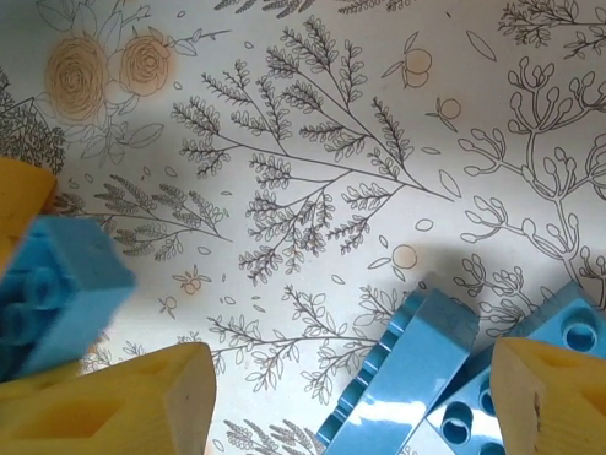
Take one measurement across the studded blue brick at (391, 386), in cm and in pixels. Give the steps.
Actual span ≈ 2.4 cm
Edge pixels: (362, 367), (427, 410)
Span in pixels = √((427 - 362)² + (410 - 367)²) = 78 px
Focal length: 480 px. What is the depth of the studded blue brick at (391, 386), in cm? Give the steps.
Depth = focal length · actual span / span in pixels = 480 · 2.4 / 78 = 14.8 cm
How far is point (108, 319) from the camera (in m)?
0.149
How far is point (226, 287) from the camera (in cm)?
20.0
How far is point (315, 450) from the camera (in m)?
0.190
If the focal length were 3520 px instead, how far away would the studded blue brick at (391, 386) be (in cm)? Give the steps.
Depth = focal length · actual span / span in pixels = 3520 · 2.4 / 78 = 108.3 cm
